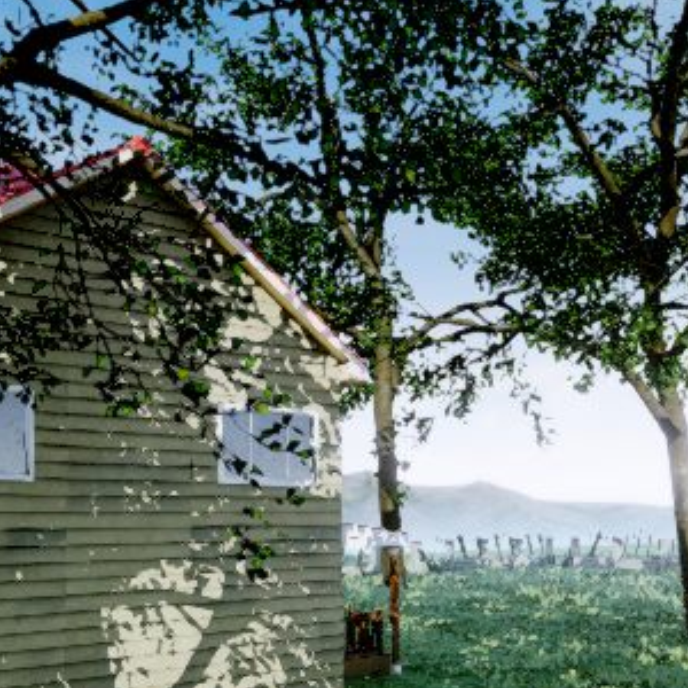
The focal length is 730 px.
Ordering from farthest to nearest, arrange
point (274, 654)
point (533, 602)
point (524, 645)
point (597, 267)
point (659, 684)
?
point (533, 602)
point (597, 267)
point (524, 645)
point (659, 684)
point (274, 654)

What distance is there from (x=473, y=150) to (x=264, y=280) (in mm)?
23442

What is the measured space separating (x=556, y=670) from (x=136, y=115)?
15.2 m

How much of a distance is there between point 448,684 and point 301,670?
4077 millimetres

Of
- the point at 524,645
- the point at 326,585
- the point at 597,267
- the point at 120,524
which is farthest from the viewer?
the point at 597,267

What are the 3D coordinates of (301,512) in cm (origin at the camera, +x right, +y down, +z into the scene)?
(-78, 309, 1290)

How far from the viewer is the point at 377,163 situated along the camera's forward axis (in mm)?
6246

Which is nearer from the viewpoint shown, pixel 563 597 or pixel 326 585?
pixel 326 585

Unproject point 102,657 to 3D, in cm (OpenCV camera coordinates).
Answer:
(-369, 477, 1036)

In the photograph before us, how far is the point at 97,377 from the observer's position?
11368 mm

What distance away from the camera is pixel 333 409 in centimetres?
1377

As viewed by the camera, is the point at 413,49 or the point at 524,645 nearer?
the point at 413,49

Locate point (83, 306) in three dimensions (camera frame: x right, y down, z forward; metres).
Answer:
(-4.08, -0.52, 11.51)

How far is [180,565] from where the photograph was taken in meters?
11.4

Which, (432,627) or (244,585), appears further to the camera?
(432,627)

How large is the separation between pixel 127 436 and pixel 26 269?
291cm

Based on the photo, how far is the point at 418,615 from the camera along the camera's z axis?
83.2 feet

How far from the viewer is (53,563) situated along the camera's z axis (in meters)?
10.3

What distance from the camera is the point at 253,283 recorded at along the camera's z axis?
13.4 metres

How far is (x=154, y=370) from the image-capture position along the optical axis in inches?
470

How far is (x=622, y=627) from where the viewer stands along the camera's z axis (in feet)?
72.6

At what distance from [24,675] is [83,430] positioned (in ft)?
12.2

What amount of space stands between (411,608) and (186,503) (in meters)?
18.5
